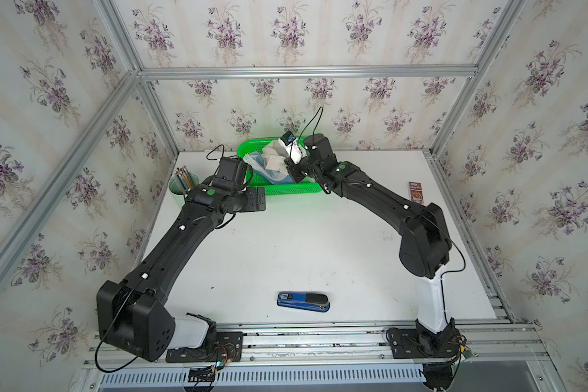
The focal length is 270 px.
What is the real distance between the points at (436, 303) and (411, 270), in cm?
10.7
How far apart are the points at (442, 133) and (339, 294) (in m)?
0.82
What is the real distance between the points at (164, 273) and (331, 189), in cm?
39.6
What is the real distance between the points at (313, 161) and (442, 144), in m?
0.82
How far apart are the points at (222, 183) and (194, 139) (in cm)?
69.4
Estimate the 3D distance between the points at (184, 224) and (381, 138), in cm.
97.9
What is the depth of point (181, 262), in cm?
46.8
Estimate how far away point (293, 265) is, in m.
0.91
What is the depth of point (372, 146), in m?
1.26
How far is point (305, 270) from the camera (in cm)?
88.6
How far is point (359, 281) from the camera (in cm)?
86.5
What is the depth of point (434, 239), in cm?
55.0
